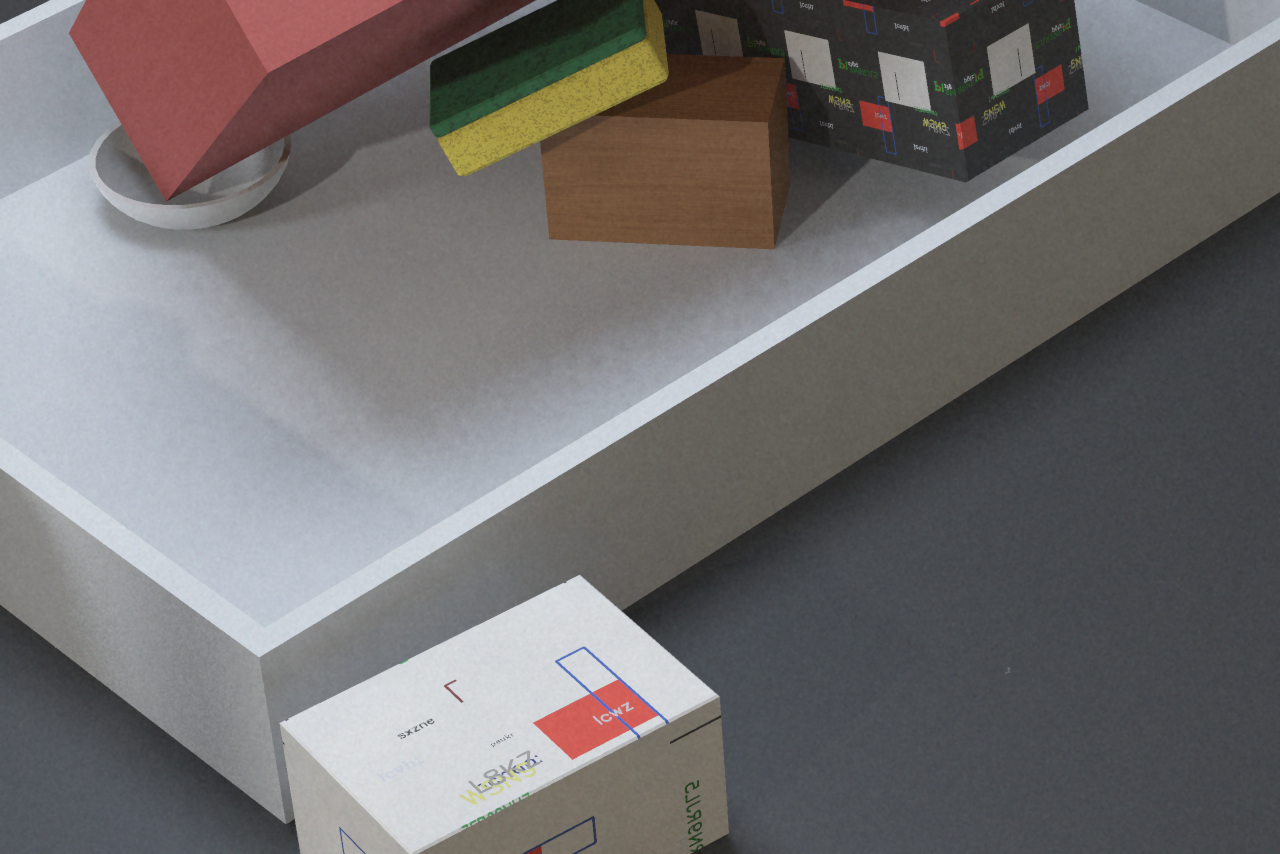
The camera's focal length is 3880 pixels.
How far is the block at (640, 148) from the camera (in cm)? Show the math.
Physical span: about 10.1 cm
Edges: (540, 145), (788, 154)
Span in the image = sqrt((788 - 540)^2 + (154 - 145)^2) = 248 px
Depth = focal length * physical span / span in the image = 3880 * 10.1 / 248 = 158.0 cm
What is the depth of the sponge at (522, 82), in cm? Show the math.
Physical span: about 10.3 cm
Edges: (430, 126), (661, 16)
Span in the image = sqrt((661 - 430)^2 + (126 - 16)^2) = 256 px
Depth = focal length * physical span / span in the image = 3880 * 10.3 / 256 = 156.1 cm
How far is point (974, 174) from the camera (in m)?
1.53
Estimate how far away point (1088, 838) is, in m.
1.29
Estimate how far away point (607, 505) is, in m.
1.37
